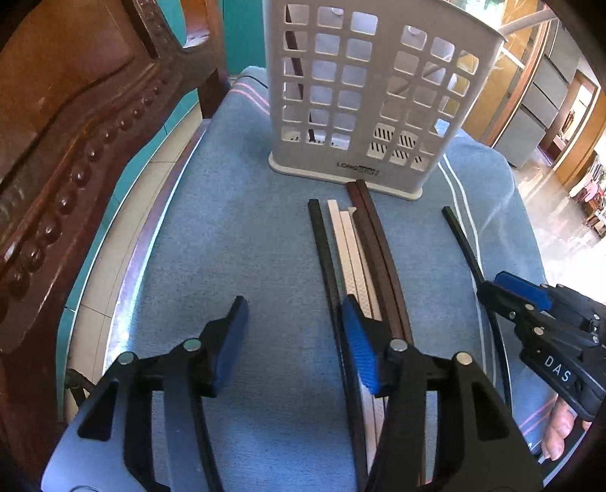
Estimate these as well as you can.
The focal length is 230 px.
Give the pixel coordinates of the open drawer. I can't spot any open drawer.
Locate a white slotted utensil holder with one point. (x=364, y=101)
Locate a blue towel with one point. (x=242, y=242)
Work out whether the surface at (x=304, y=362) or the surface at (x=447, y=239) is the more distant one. The surface at (x=447, y=239)
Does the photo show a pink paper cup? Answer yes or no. No
